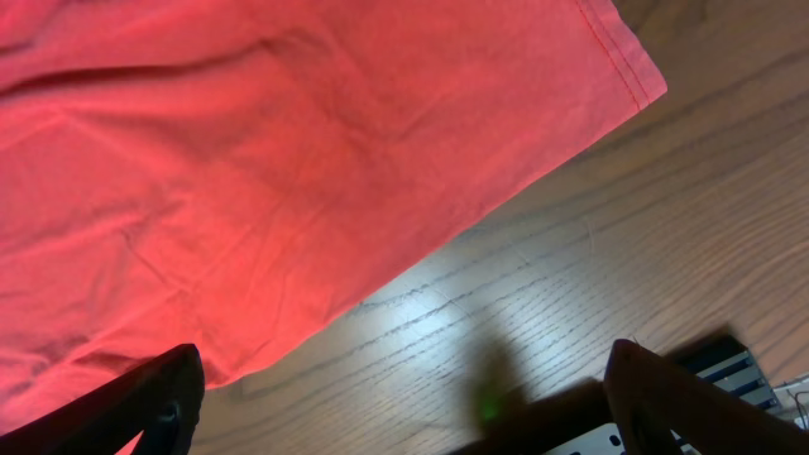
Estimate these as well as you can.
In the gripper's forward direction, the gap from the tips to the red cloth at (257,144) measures 8.5 inches.
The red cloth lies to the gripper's left.
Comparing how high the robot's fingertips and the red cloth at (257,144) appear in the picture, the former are lower.
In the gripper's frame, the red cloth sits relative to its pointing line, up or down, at 0.1 inches up.
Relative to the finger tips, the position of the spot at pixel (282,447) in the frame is lower.
